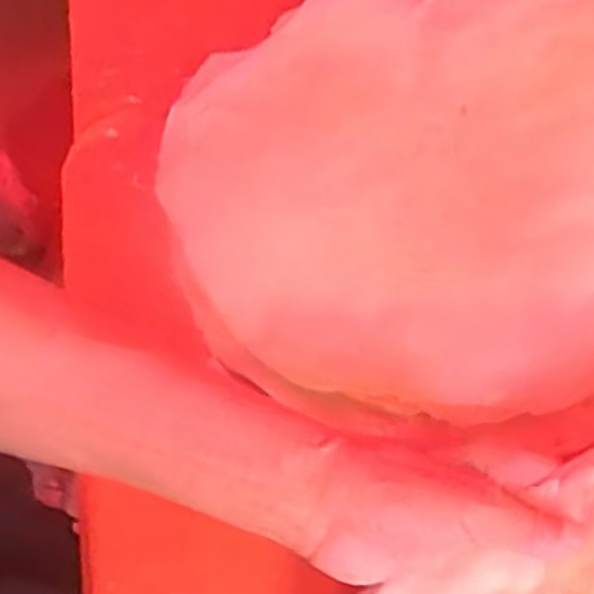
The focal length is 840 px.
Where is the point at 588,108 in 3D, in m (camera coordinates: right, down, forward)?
(0.186, -0.118, 0.530)

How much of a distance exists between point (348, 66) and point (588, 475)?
0.34 metres

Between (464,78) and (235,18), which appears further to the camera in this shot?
(235,18)

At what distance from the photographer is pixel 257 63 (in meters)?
0.61

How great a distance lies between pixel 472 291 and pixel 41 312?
9.79 inches

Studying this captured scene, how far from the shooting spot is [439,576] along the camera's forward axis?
1.182 ft

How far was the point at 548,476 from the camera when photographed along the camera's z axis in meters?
0.37

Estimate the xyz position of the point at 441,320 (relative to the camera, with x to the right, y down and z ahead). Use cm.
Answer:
(8.4, 1.4, 48.3)

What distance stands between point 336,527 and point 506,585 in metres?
0.08

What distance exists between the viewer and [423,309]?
48.7 centimetres

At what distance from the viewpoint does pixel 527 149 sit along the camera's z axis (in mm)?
537

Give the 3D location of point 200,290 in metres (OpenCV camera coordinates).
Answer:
(-0.056, -0.002, 0.512)

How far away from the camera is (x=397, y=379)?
46.4 centimetres

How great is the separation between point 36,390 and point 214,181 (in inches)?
9.14

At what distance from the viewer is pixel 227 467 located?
34.1cm

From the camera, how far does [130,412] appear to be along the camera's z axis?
348 mm

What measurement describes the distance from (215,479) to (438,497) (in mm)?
92

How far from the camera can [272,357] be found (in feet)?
1.59

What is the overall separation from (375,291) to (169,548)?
0.609ft
